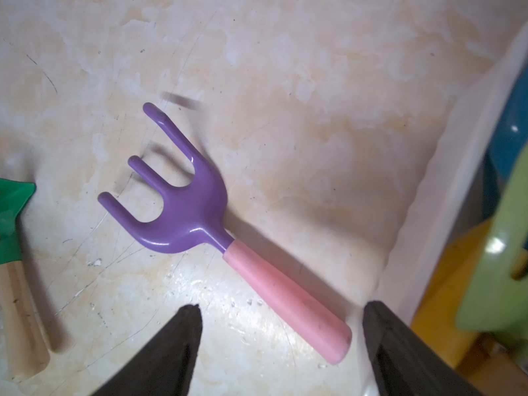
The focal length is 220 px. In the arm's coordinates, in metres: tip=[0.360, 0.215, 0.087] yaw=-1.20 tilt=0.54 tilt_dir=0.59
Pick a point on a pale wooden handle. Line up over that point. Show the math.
Pale wooden handle: pixel (28, 353)
Going straight down, the gripper lands at: (291, 280)
Gap right in the picture ≈ -0.208 m
Gap up in the picture ≈ -0.062 m
Picture right, in the arm's axes = (cos(yaw), sin(yaw)) = (cos(-1.20), sin(-1.20)) = (0.362, -0.932)
Picture up, in the arm's axes = (-sin(yaw), cos(yaw)) = (0.932, 0.362)
Move = gap right × picture right + gap up × picture up = -0.208 × (0.362, -0.932) + (-0.062) × (0.932, 0.362) = (-0.133, 0.171) m
Goal = tip + move = (0.360, 0.215) + (-0.133, 0.171) = (0.227, 0.386) m
Distance to move = √((-0.133)² + 0.171²) = 0.217 m
Lined up before the move (within 0.02 m)? 0.217 ≥ 0.02, so no
